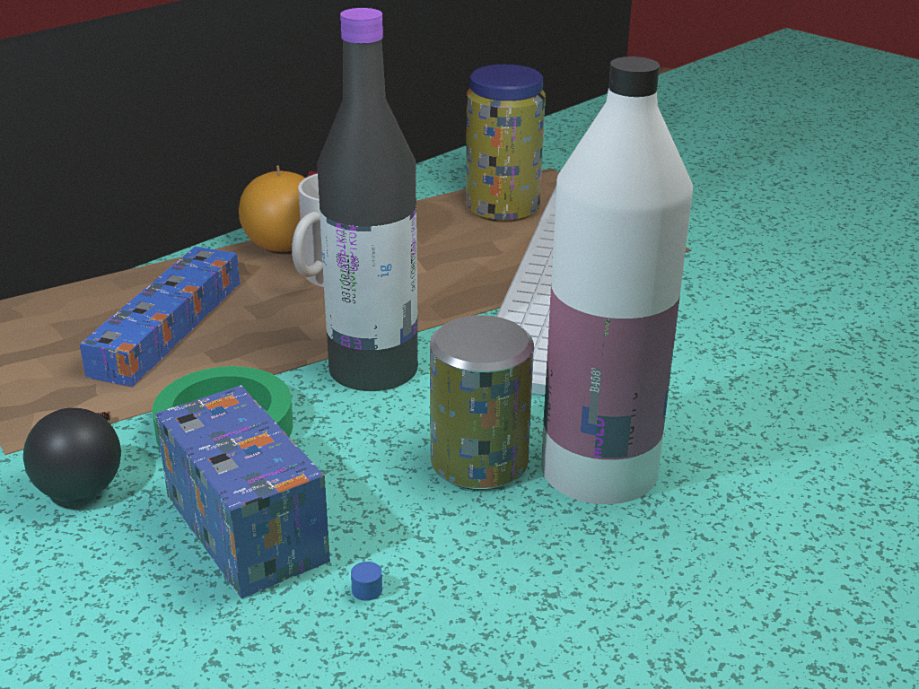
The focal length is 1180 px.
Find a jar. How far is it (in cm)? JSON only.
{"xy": [504, 142], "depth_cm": 120.1}
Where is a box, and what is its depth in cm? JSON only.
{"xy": [244, 489], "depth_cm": 74.4}
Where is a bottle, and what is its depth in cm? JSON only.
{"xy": [615, 295], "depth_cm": 76.3}
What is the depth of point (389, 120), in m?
0.882
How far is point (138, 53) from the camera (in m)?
1.433
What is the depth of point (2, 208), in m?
1.382
